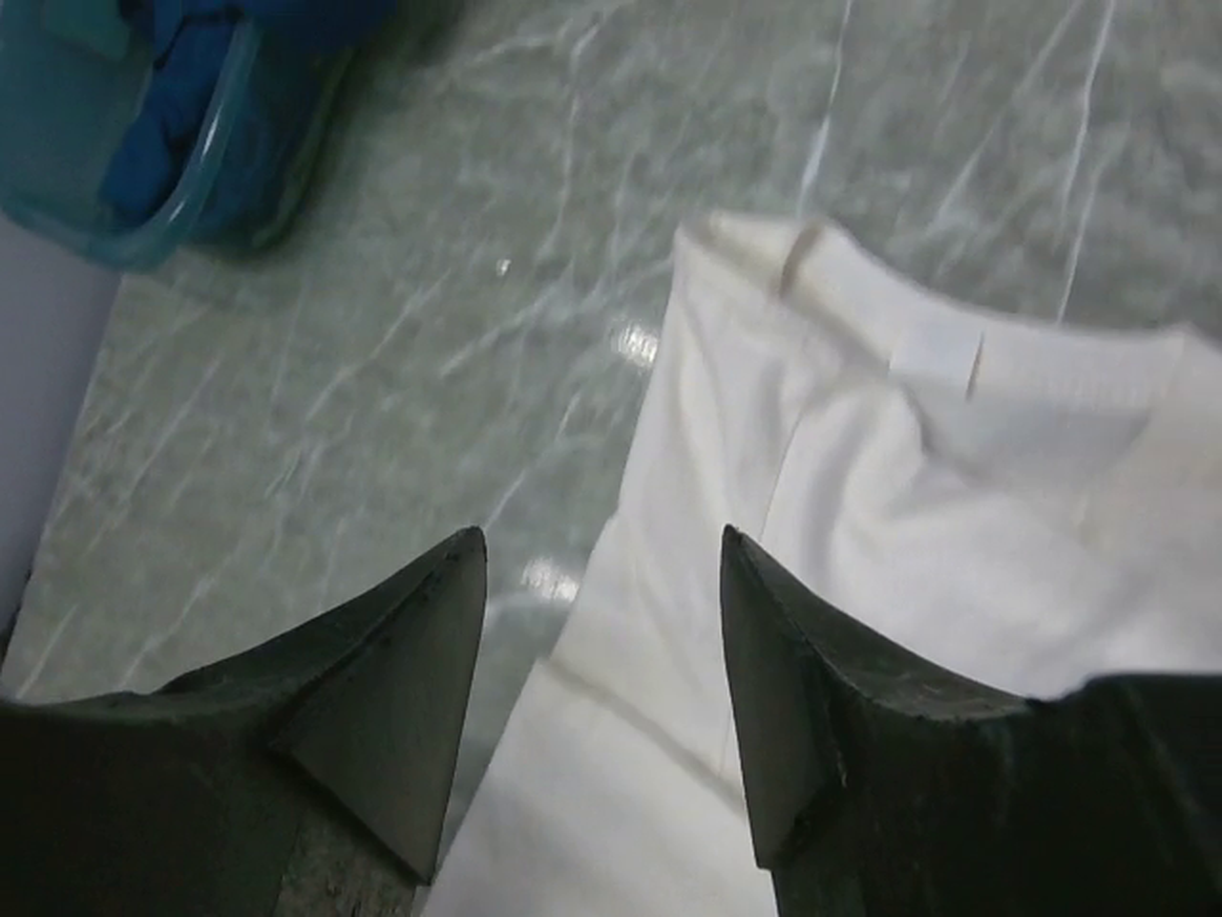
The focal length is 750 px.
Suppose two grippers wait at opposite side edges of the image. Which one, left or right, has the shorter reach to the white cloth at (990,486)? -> right
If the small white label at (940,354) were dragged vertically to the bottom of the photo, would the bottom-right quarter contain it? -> yes
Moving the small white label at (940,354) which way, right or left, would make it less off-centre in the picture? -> left
